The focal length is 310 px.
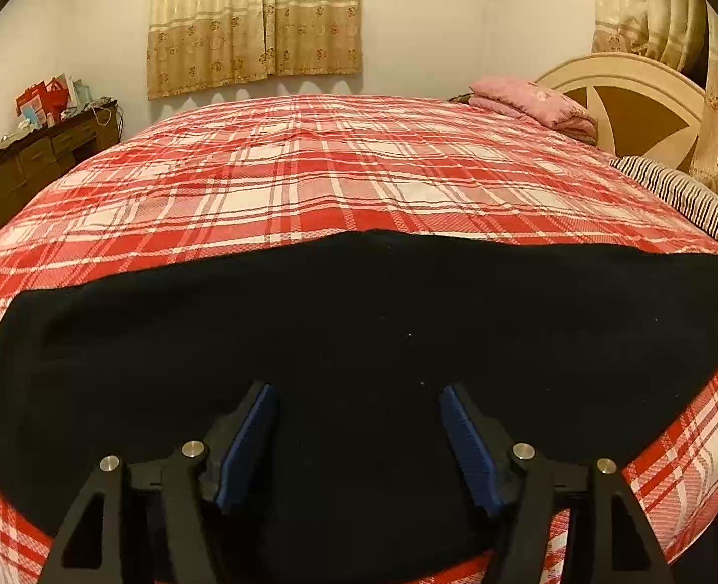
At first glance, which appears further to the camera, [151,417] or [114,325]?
[114,325]

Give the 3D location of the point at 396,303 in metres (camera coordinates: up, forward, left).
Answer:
(-0.005, 0.143, -0.017)

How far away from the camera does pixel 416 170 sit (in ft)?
1.089

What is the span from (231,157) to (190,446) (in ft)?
1.262

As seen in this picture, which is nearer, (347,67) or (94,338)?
(94,338)

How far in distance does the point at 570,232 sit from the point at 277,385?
288 mm

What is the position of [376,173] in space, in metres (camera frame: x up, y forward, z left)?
(0.126, 0.311, -0.018)

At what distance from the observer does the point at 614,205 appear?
361 mm

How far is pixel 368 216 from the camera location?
0.232m

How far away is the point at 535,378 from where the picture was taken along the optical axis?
4.69 inches

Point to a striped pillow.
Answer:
[690, 195]

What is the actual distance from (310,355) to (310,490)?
5.3 cm

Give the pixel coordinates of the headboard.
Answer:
[624,100]

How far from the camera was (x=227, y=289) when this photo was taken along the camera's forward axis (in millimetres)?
141

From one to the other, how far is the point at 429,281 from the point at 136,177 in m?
0.407

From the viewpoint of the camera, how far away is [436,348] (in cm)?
12.9

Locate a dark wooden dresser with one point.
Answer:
(40, 160)

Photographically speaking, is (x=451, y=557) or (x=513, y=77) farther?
(x=513, y=77)

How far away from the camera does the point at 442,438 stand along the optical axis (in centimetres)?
10.2

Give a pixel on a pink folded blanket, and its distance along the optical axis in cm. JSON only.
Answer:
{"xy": [529, 103], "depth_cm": 97.3}

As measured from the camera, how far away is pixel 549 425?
103 millimetres
